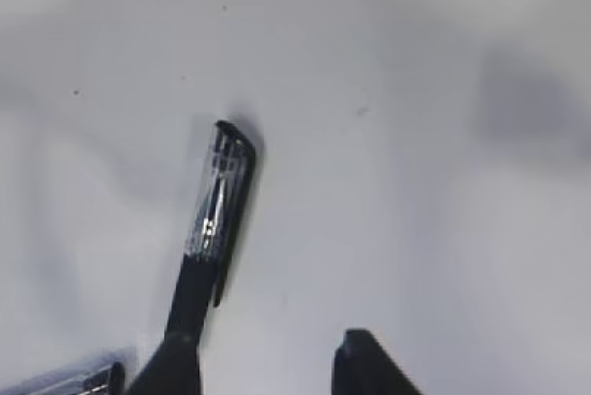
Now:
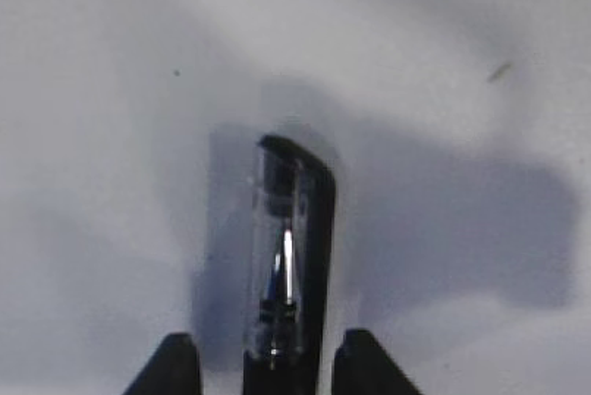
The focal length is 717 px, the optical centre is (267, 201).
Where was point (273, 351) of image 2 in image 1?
[198, 252]
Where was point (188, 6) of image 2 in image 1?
[197, 44]
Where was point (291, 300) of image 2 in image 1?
[215, 222]
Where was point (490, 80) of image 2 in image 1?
[356, 118]
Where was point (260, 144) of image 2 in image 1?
[216, 124]
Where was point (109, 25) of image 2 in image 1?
[153, 46]
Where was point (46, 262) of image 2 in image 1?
[88, 176]
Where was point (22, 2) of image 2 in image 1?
[111, 25]
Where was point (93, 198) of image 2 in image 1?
[122, 143]
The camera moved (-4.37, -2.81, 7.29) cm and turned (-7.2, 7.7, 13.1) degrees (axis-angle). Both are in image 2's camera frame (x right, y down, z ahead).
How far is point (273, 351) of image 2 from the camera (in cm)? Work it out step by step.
Match in image 1: (198, 252)
Lens distortion: small
Corrected for the turn = (198, 252) rotated by (7.2, -7.7, -13.1) degrees = (103, 188)
Shift in x = 103 - 273 = -170 px
Pixels from centre = 103 - 267 = -164 px
Depth = (focal length * move right - pixels from centre * move ahead) / shift = (717 * (-4.37) - (-164) * 7.29) / (-170) = (-3133.29 - (-1195.56)) / (-170) = -1937.73 / (-170) = 11.4 cm
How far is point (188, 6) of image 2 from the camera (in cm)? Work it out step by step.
Match in image 1: (197, 44)
Lens distortion: small
Corrected for the turn = (197, 44) rotated by (7.2, -7.7, -13.1) degrees = (47, -26)
Shift in x = 47 - 188 = -141 px
Pixels from centre = 47 - 267 = -220 px
Depth = (focal length * move right - pixels from centre * move ahead) / shift = (717 * (-4.37) - (-220) * 7.29) / (-141) = (-3133.29 - (-1603.8)) / (-141) = -1529.49 / (-141) = 10.8 cm
